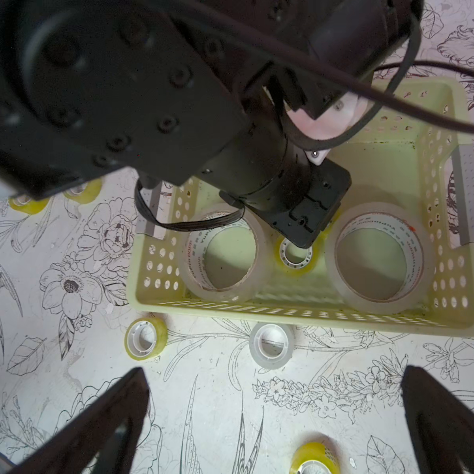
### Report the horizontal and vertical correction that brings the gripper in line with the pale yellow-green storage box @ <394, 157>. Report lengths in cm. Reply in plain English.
13.9 cm right and 2.1 cm up in the gripper frame.

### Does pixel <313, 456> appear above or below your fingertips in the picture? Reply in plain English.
In the picture, pixel <313, 456> is below the fingertips.

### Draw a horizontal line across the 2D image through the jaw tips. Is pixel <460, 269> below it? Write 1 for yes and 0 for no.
0.

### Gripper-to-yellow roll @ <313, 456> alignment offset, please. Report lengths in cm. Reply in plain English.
3.4 cm right and 19.5 cm down, then it's aligned.

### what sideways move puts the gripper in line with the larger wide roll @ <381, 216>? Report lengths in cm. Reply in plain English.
10.4 cm right to line up with the larger wide roll @ <381, 216>.

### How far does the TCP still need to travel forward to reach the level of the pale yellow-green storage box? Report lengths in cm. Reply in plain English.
Around 26.1 cm to go.

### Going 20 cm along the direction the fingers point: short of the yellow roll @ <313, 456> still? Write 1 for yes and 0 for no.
0

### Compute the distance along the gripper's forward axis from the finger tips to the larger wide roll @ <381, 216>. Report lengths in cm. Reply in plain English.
18.3 cm from the fingertips.

